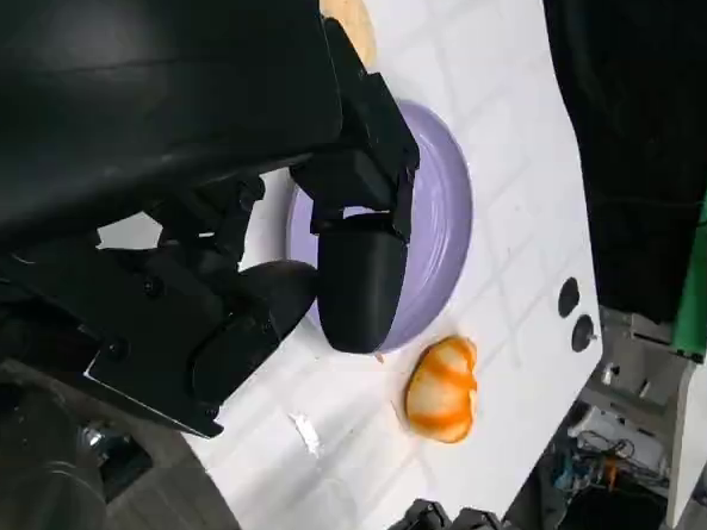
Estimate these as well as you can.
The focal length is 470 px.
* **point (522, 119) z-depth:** 51.1 cm
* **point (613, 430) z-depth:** 188.6 cm
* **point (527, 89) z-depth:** 50.7 cm
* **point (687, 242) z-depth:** 83.6 cm
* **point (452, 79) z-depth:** 42.4 cm
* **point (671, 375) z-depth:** 232.2 cm
